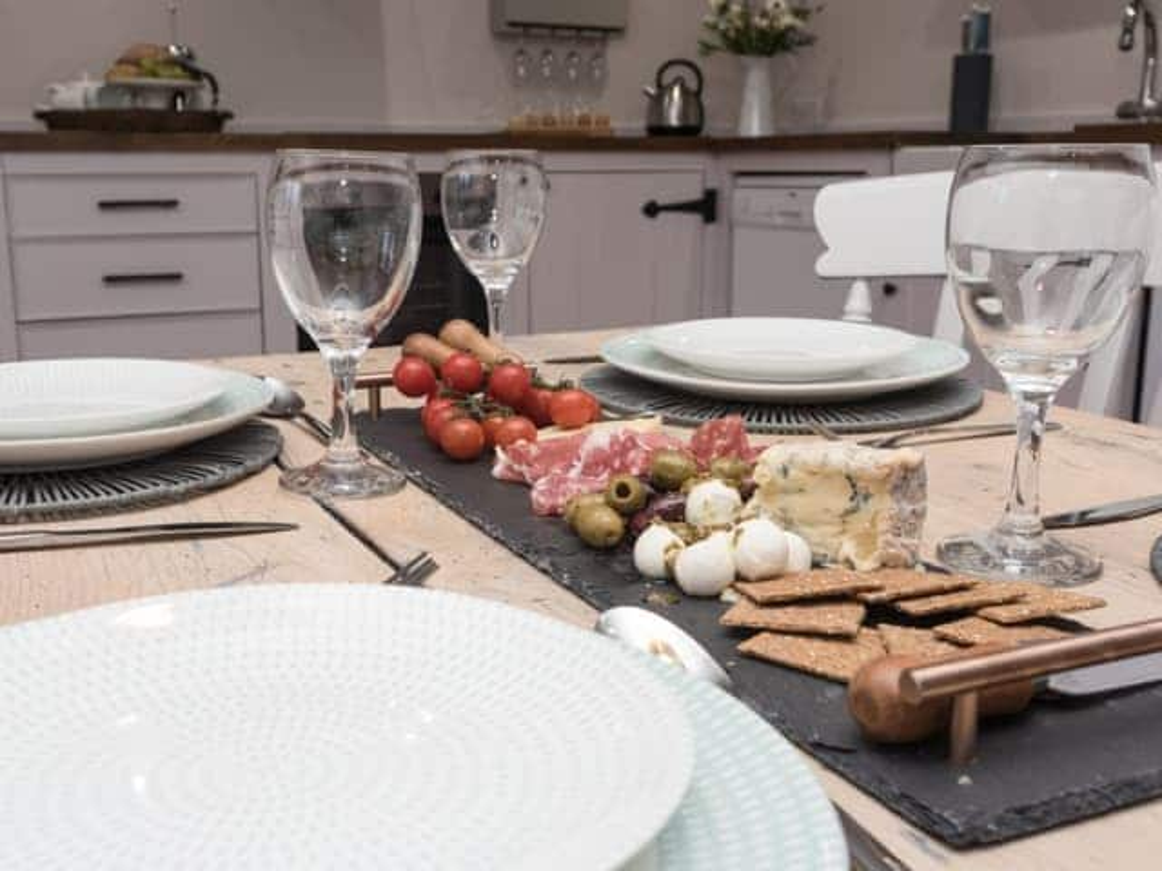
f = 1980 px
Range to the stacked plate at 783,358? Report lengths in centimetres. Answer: 139.7 centimetres
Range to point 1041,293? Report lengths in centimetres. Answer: 105.8 centimetres
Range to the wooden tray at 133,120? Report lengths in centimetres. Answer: 348.5 centimetres
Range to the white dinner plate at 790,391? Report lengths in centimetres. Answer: 138.5 centimetres
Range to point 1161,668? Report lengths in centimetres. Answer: 91.5 centimetres
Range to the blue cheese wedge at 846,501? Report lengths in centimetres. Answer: 104.5 centimetres
